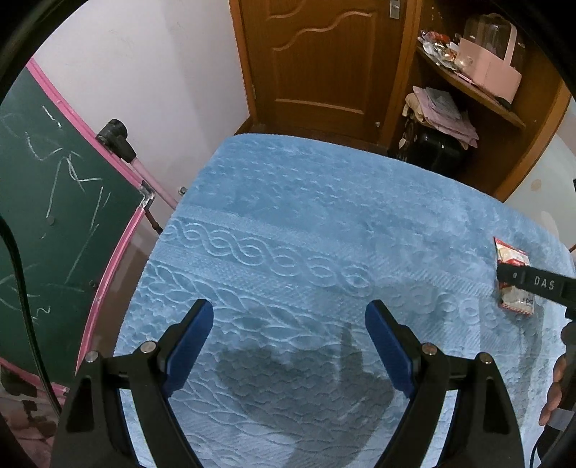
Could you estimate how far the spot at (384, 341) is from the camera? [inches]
3.4in

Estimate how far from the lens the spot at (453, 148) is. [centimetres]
63.4cm

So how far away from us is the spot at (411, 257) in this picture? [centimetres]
16.5cm

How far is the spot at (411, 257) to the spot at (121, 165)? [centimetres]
48.8cm

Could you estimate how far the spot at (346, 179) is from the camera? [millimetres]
205mm

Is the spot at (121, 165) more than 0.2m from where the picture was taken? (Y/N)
Y

